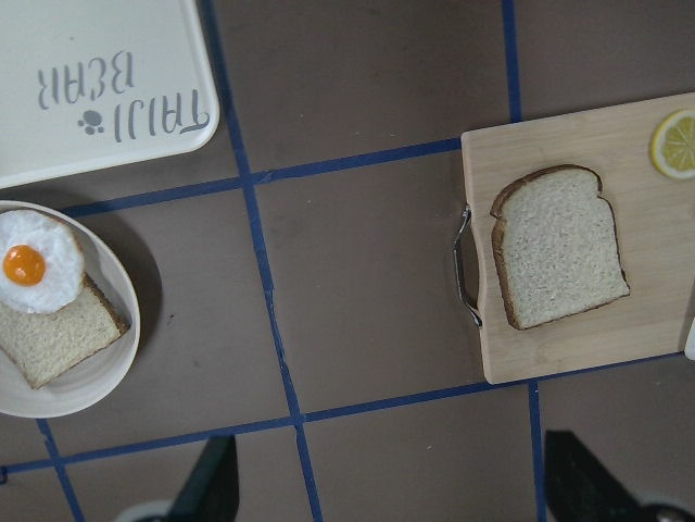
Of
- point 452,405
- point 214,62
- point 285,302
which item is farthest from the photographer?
point 452,405

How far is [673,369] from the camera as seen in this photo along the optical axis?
505 millimetres

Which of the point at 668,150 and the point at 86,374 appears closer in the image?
the point at 668,150

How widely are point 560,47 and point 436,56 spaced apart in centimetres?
10.4

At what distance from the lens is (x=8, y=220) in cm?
41.6

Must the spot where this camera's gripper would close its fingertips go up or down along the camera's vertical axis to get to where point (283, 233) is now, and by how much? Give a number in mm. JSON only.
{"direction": "up", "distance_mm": 82}

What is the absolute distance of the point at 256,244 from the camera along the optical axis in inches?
17.84

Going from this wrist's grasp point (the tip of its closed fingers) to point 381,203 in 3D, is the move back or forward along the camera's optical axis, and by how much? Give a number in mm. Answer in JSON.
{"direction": "forward", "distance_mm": 288}

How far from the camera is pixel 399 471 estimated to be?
1.728 ft

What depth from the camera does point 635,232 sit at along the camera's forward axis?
451 millimetres

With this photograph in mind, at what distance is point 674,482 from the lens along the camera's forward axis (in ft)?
1.786

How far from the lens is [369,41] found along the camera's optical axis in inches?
16.16

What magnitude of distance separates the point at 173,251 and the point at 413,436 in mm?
298

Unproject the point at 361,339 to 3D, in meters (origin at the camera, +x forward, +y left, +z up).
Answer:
(0.483, -0.011, -0.075)

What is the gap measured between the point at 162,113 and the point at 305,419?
313 mm

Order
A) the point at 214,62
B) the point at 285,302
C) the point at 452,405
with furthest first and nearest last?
the point at 452,405, the point at 285,302, the point at 214,62

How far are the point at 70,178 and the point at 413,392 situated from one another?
1.210 ft

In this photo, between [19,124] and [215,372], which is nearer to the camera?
[19,124]

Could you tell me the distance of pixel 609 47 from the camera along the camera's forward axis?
419 mm

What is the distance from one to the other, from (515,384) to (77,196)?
44.3cm

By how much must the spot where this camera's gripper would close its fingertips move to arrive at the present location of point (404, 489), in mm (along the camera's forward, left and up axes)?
(373, -46, -184)

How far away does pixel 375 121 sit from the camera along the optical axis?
0.428 m

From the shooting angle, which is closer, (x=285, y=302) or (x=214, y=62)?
(x=214, y=62)

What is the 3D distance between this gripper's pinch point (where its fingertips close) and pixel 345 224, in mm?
305

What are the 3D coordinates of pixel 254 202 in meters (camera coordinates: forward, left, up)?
(0.443, 0.083, 0.051)

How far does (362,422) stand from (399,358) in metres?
0.079

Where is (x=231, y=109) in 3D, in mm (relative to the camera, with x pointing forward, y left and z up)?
(421, 98, 126)
